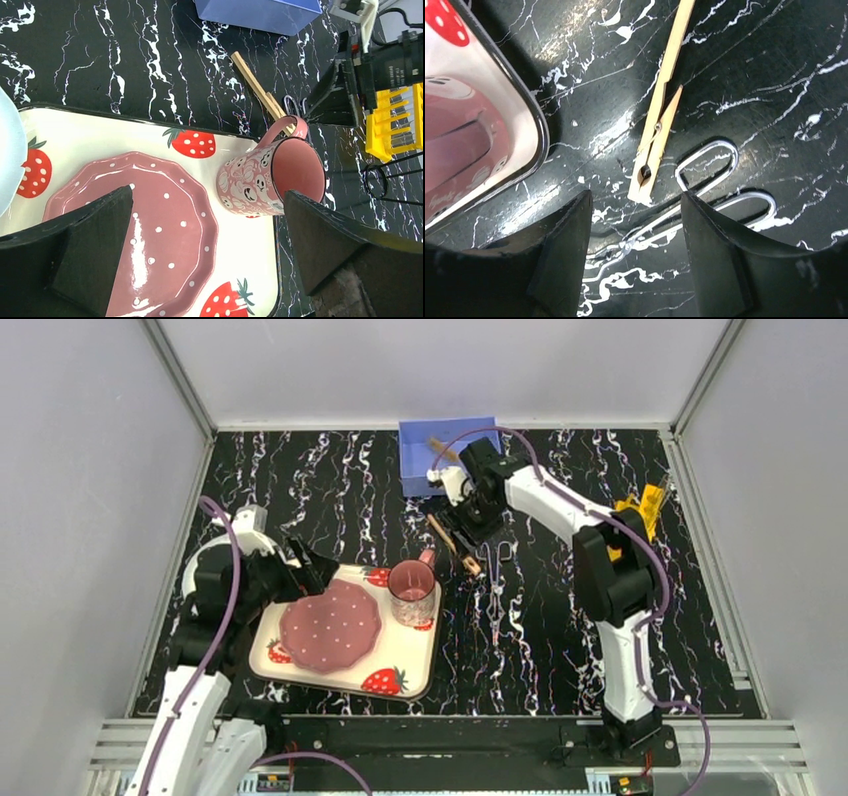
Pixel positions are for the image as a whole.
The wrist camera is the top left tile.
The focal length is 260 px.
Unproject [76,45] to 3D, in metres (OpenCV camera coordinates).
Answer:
(-0.169, -0.144, 0.316)

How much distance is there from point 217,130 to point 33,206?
23.8cm

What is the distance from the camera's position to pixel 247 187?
300 mm

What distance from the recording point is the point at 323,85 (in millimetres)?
389

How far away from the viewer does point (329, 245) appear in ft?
0.304

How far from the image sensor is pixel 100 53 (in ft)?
1.080

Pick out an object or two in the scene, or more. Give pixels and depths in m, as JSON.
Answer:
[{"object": "strawberry tray", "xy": [246, 254], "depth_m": 0.366}]

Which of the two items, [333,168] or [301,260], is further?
[333,168]

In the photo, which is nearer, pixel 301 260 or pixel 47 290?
pixel 47 290

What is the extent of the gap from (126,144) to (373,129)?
1.779 feet

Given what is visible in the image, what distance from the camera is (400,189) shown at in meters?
0.610

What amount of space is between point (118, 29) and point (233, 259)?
353mm

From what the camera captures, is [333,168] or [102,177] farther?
[333,168]

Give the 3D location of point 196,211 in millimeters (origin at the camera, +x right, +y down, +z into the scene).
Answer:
(-21, 65, 332)

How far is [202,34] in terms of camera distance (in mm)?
417

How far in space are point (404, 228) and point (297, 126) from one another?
18.89 inches

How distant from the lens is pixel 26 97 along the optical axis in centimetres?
28.0

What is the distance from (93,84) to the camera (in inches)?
12.46
